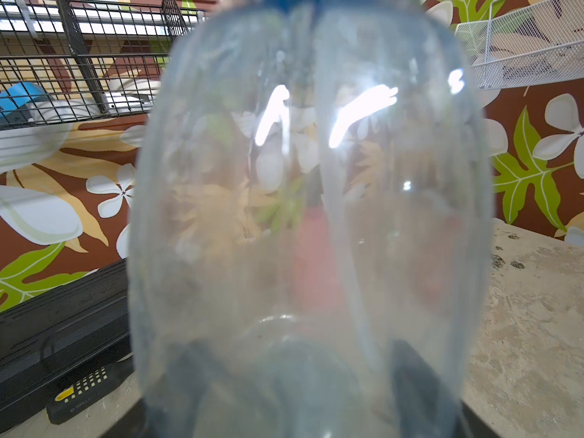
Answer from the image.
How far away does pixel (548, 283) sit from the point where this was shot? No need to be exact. It's 14 inches away.
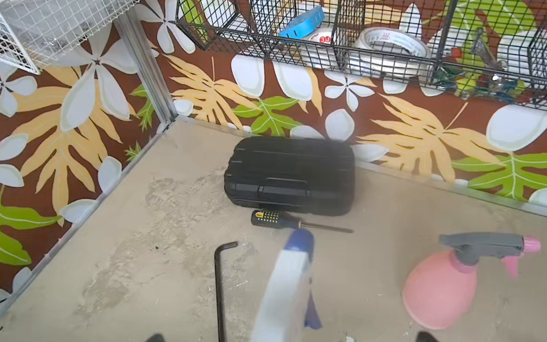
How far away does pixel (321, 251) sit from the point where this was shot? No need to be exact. It's 21 inches away.
